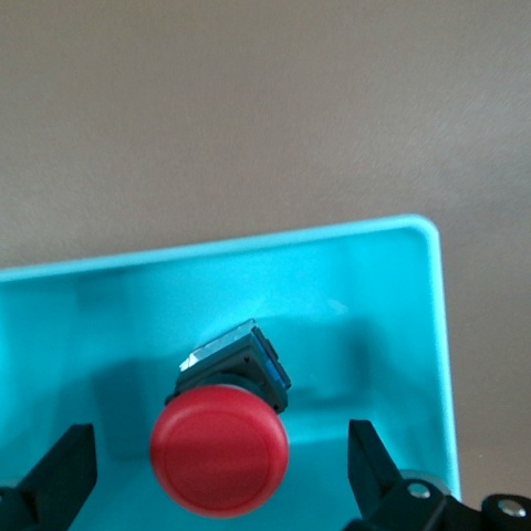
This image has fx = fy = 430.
(1) I need to know whether the red button is less than 0.079 metres from the hand's fingertips. (Y/N)
Solution: Y
